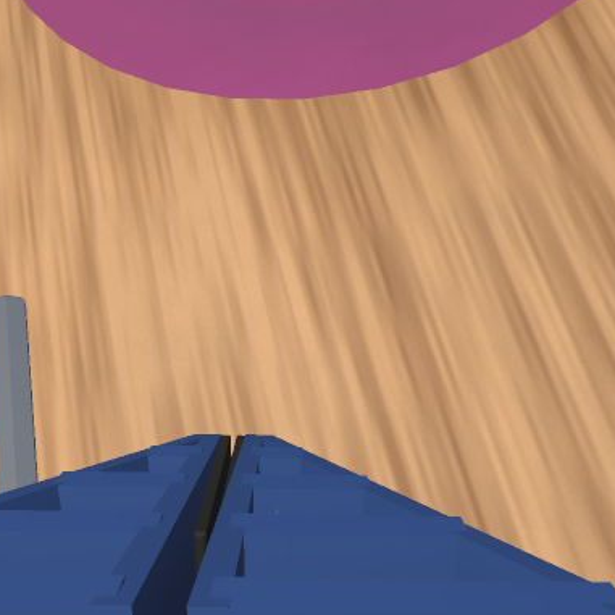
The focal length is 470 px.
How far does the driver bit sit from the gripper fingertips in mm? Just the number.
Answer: 66
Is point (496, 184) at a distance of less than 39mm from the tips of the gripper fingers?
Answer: No
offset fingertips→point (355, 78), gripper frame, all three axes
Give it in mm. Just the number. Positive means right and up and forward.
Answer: +26, +72, +55
